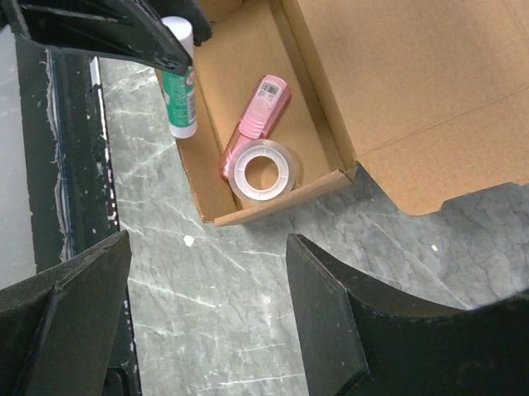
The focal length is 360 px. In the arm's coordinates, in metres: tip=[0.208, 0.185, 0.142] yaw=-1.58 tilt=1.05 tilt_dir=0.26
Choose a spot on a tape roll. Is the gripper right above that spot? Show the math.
Tape roll: at (266, 149)
Going straight down, the gripper lands at: (292, 241)
Error right in the image ≈ -0.013 m
Error up in the image ≈ 0.068 m
Image right, in the arm's axes = (cos(yaw), sin(yaw)) = (cos(-1.58), sin(-1.58)) = (-0.009, -1.000)
Image up, in the arm's axes = (-sin(yaw), cos(yaw)) = (1.000, -0.009)
Move = error right * image right + error up * image up = -0.013 * (-0.009, -1.000) + 0.068 * (1.000, -0.009) = (0.068, 0.012) m
New position = tip + move = (0.208, 0.185) + (0.068, 0.012) = (0.276, 0.197) m
Distance to move = sqrt(0.068^2 + 0.012^2) = 0.069 m
Lined up (within 0.02 m)? 0.069 >= 0.02, so no
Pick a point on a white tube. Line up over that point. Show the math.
White tube: at (180, 93)
Going straight down, the gripper lands at: (292, 241)
Error right in the image ≈ -0.040 m
Error up in the image ≈ 0.087 m
Image right, in the arm's axes = (cos(yaw), sin(yaw)) = (cos(-1.58), sin(-1.58)) = (-0.009, -1.000)
Image up, in the arm's axes = (-sin(yaw), cos(yaw)) = (1.000, -0.009)
Move = error right * image right + error up * image up = -0.040 * (-0.009, -1.000) + 0.087 * (1.000, -0.009) = (0.087, 0.039) m
New position = tip + move = (0.208, 0.185) + (0.087, 0.039) = (0.295, 0.224) m
Distance to move = sqrt(0.087^2 + 0.039^2) = 0.095 m
Lined up before moving (within 0.02 m)? 0.095 >= 0.02, so no
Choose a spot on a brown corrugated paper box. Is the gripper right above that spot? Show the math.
Brown corrugated paper box: at (417, 76)
Going straight down, the gripper lands at: (292, 241)
Error right in the image ≈ 0.085 m
Error up in the image ≈ 0.087 m
Image right, in the arm's axes = (cos(yaw), sin(yaw)) = (cos(-1.58), sin(-1.58)) = (-0.009, -1.000)
Image up, in the arm's axes = (-sin(yaw), cos(yaw)) = (1.000, -0.009)
Move = error right * image right + error up * image up = 0.085 * (-0.009, -1.000) + 0.087 * (1.000, -0.009) = (0.086, -0.086) m
New position = tip + move = (0.208, 0.185) + (0.086, -0.086) = (0.294, 0.099) m
Distance to move = sqrt(0.086^2 + (-0.086)^2) = 0.122 m
Lined up (within 0.02 m)? 0.122 >= 0.02, so no
